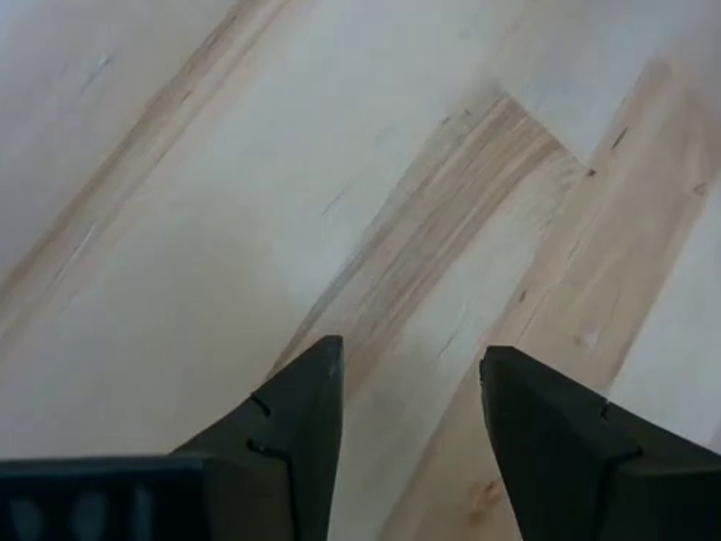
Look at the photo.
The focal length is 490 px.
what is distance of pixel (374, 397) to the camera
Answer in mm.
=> 120 millimeters
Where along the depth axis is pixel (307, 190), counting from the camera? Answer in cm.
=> 11.8 centimeters
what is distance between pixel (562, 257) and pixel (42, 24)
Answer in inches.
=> 5.4 inches
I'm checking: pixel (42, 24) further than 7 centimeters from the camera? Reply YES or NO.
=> YES
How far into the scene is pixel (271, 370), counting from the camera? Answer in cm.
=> 11.4 centimeters
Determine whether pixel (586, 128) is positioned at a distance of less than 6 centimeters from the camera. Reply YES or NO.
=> NO
